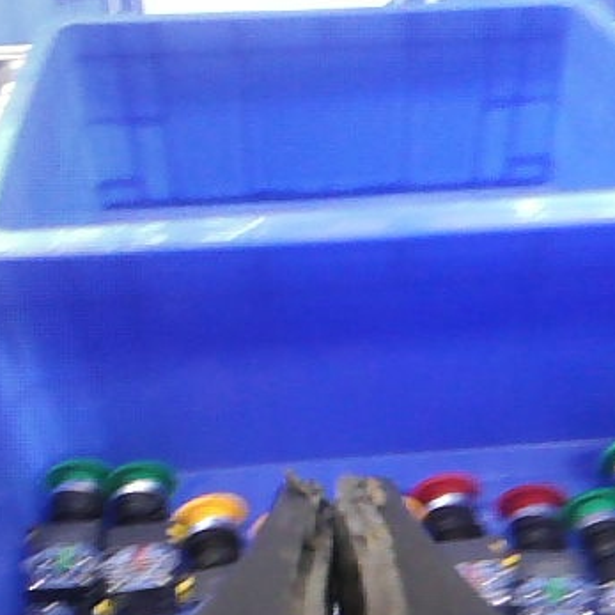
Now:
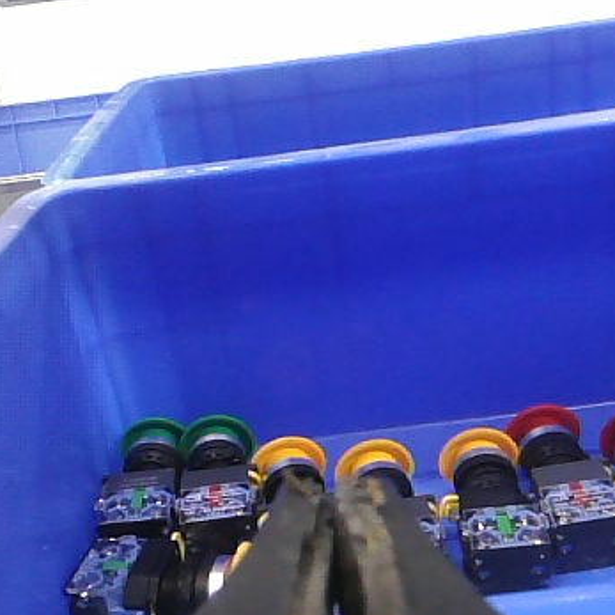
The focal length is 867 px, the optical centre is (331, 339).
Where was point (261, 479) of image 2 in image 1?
[182, 540]
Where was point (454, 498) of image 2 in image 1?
hidden
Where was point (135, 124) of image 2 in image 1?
[54, 86]
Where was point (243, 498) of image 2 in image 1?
[165, 564]
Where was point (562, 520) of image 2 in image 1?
hidden
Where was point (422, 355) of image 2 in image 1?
[341, 407]
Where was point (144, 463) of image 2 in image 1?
[70, 512]
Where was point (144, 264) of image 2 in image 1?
[71, 324]
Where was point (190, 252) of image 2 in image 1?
[119, 315]
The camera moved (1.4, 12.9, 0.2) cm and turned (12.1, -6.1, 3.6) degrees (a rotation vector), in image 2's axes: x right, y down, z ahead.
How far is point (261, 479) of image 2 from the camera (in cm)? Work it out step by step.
Match in image 1: (182, 540)
Lens distortion: small
With the camera's turn undone = (182, 540) rotated by (-12.1, 6.1, -3.6) degrees = (288, 749)
Shift in y = 749 - 479 = 270 px
Pixels from centre = 749 - 339 = 410 px
Depth = (focal length * move down - pixels from centre * move ahead) / shift = (867 * 12.9 - 410 * 0.2) / 270 = (11184.3 - 82) / 270 = 11102.3 / 270 = 41.1 cm
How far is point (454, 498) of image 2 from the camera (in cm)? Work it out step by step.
Match in image 1: hidden, so can't triangulate
Depth: about 39.0 cm
